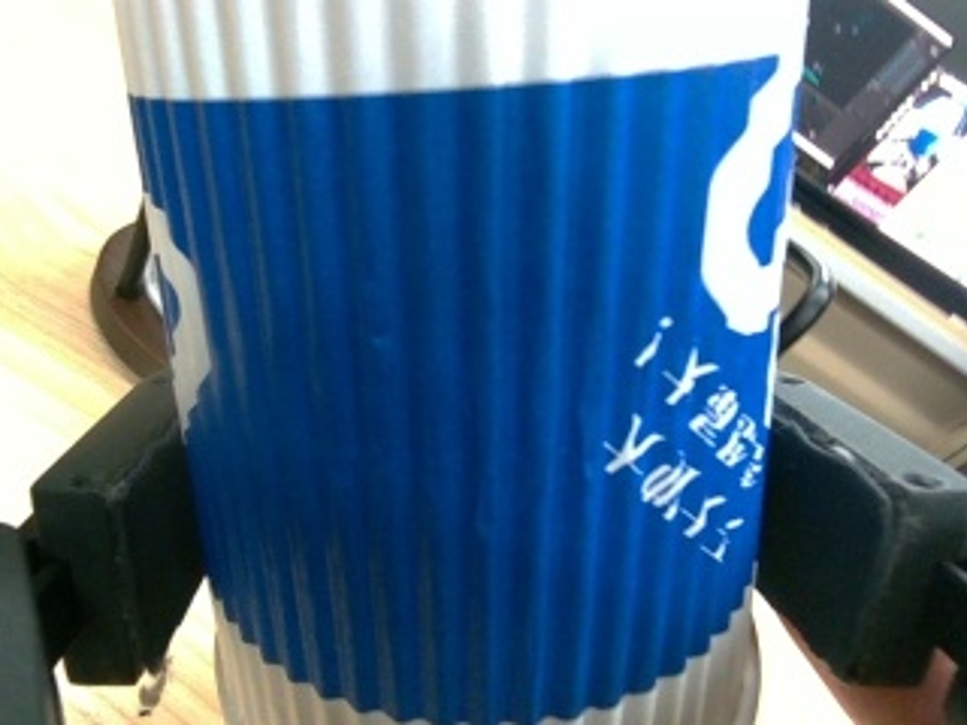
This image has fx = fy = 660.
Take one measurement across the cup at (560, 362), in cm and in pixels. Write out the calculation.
True span ≈ 5.6 cm
Edge pixels: (173, 362), (775, 362)
Span in pixels = 775 - 173 = 602 px
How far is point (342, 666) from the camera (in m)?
0.061
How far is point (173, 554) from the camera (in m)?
0.073
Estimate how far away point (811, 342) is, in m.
1.474
